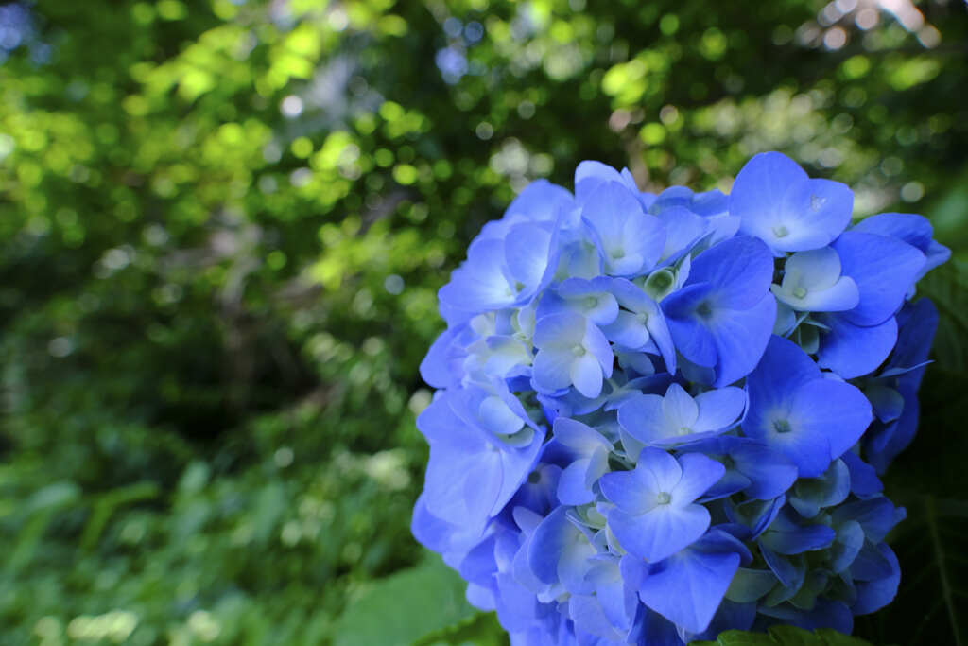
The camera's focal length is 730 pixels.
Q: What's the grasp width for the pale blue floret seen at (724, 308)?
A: 0.03 m.
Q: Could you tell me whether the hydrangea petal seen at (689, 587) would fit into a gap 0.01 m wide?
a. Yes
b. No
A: b.
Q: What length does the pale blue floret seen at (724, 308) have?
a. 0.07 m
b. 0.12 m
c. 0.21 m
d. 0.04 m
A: d.
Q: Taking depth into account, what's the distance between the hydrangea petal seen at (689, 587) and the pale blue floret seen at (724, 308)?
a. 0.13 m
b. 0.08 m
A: b.
